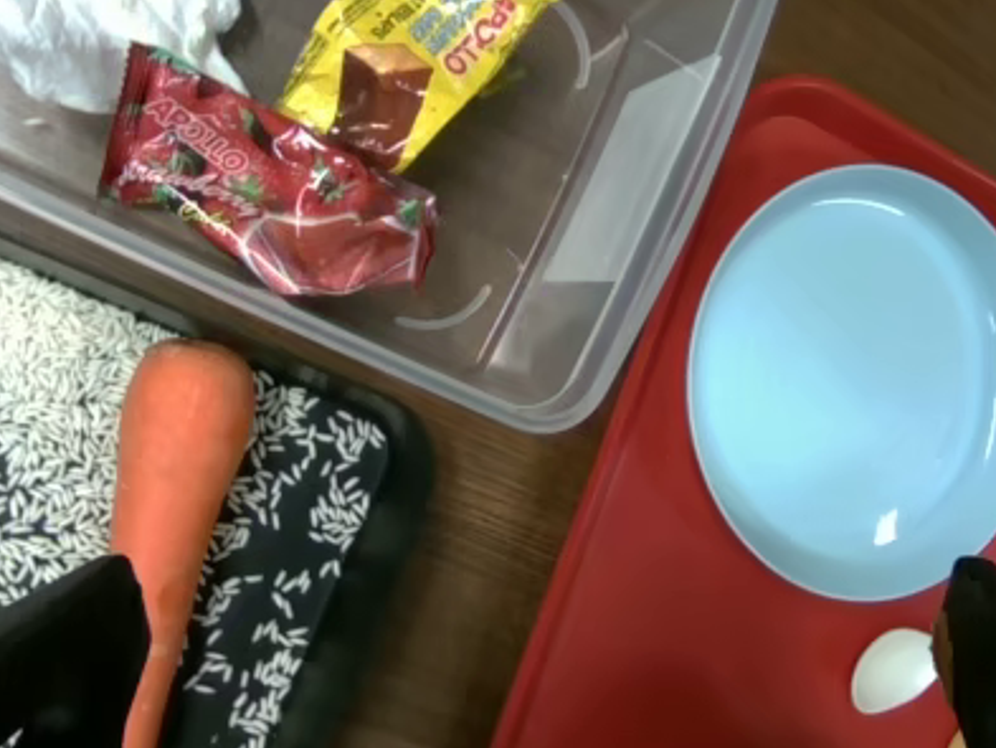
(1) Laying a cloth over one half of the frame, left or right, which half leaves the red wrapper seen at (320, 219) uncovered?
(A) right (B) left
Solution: A
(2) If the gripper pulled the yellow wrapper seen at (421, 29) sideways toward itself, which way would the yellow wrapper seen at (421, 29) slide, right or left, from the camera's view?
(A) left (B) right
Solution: B
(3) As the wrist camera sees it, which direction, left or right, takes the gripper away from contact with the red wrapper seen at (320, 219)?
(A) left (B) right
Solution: B
